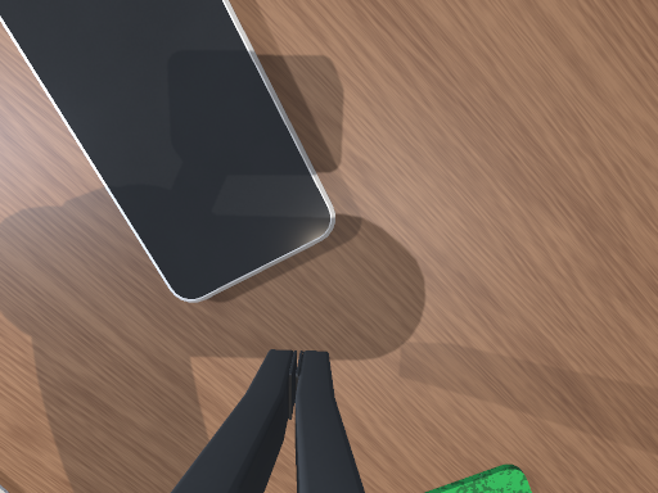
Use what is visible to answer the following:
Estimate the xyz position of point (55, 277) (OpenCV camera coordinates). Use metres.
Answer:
(-0.117, 0.014, 0.141)

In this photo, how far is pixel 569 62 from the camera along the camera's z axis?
0.126m

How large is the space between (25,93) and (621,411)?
0.291 meters

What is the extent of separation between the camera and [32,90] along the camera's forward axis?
127mm

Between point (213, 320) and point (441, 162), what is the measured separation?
4.63 inches

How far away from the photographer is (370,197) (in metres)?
0.135

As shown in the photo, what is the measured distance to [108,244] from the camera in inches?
5.44

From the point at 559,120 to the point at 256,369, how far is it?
0.164 meters

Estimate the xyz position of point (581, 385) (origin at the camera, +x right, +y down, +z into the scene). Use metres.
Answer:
(0.117, 0.064, 0.151)

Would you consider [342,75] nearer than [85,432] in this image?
Yes

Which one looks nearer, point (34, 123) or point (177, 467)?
point (34, 123)

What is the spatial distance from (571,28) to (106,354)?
0.766ft

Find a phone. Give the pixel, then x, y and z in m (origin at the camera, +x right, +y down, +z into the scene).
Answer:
[177, 132], at (-0.056, -0.042, 0.122)

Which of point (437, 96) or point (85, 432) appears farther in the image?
point (85, 432)

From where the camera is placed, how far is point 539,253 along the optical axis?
14.0 cm

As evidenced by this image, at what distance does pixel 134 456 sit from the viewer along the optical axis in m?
0.158

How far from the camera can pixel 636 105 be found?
12.9cm

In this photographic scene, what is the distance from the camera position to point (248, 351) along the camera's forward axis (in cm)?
14.8
